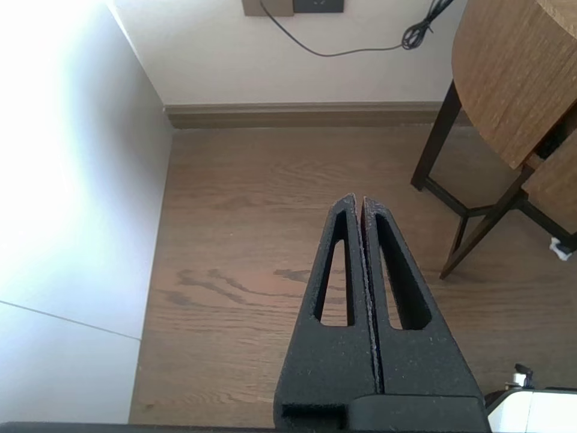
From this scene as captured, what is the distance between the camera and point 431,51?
77.4cm

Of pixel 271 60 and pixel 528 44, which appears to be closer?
pixel 528 44

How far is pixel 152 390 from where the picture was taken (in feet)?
2.576

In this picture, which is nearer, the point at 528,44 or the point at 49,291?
the point at 528,44

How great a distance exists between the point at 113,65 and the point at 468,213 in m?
0.756

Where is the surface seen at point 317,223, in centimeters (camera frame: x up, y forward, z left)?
(-1.6, 90.1, -6.9)

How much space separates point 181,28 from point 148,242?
1.422 ft

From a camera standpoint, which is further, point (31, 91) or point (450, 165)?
point (450, 165)

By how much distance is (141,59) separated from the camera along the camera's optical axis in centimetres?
83.2

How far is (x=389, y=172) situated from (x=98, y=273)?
2.113 feet

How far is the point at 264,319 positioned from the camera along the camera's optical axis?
81.7 centimetres

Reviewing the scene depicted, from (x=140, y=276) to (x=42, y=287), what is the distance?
0.284 metres

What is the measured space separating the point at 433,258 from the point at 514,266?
0.178 meters

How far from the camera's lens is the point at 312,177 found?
3.092ft

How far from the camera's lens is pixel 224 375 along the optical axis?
780 millimetres

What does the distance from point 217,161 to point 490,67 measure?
70.4 cm

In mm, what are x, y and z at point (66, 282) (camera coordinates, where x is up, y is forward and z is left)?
(-97, 597, 321)

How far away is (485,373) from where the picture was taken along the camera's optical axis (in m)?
0.733

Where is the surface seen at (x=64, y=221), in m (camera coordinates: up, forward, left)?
(-0.007, 0.595, 0.322)

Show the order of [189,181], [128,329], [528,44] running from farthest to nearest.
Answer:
[189,181] > [128,329] > [528,44]

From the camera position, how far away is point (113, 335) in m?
0.725

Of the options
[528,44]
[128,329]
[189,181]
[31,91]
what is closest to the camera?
[528,44]

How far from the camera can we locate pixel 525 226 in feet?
2.779
